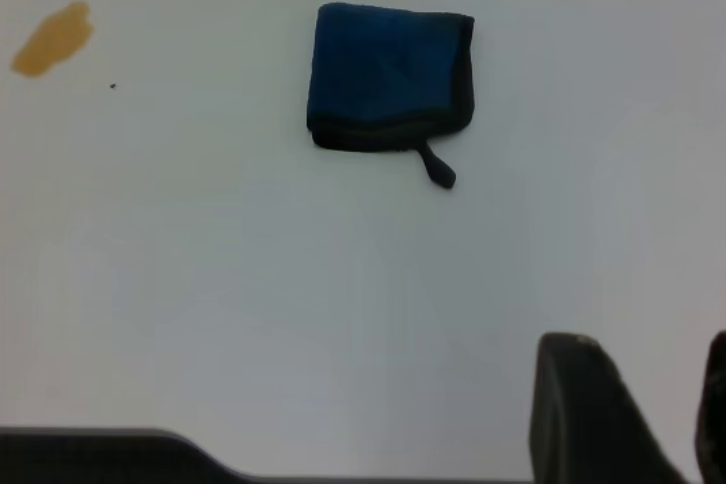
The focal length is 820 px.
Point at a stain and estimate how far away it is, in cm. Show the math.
Location: (52, 38)
Opposite edges: (13, 71), (90, 13)
Apparent size = √((90 - 13)² + (71 - 13)²) = 96 px
Real size ≈ 7.3 cm
Depth = focal length × real size / apparent size = 820 × 7.3 / 96 = 62.4 cm
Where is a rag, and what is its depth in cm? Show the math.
Location: (386, 71)
Opposite edges: (310, 86), (474, 103)
Apparent size = √((474 - 310)² + (103 - 86)²) = 165 px
Real size ≈ 11.6 cm
Depth = focal length × real size / apparent size = 820 × 11.6 / 165 = 57.6 cm
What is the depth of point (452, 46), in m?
0.594
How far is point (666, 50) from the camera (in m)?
0.606
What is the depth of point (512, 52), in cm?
61.0
